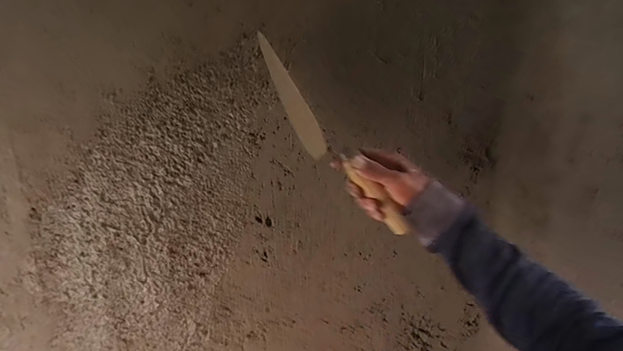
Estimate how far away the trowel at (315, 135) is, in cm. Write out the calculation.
Opposite edges: (258, 42), (408, 232)
Real size ~ 31.4 cm
Apparent size = sqrt((408 - 258)**2 + (232 - 42)**2) = 242 px
Focal length ~ 330 px
Distance from the camera = focal length * real size / apparent size = 330 * 31.4 / 242 = 42.8 cm
